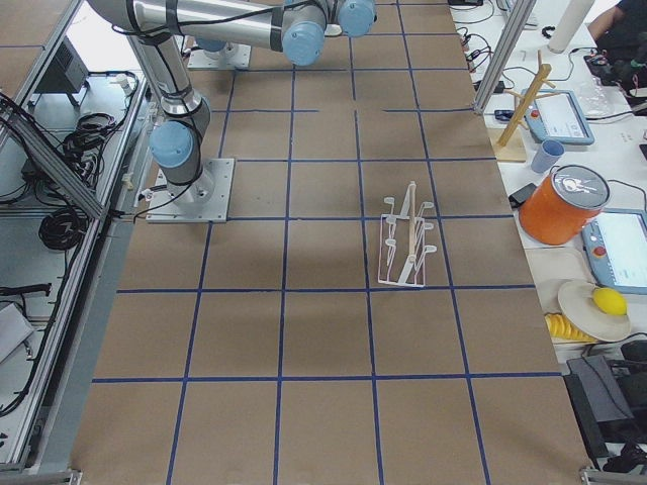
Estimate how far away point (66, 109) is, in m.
2.341
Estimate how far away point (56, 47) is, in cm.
161.6
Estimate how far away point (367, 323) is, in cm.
101.1
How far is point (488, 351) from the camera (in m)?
0.973
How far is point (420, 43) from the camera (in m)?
1.625
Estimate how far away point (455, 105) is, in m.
1.429
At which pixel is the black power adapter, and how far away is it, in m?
(516, 199), 1.256 m
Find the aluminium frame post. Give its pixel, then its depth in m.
(516, 24), 1.120 m
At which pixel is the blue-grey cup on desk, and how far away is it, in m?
(550, 152), 1.301 m
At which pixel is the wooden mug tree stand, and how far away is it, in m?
(511, 146), 1.406 m
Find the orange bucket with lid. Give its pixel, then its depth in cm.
(572, 196), 105.8 cm
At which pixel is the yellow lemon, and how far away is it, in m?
(610, 300), 1.039 m
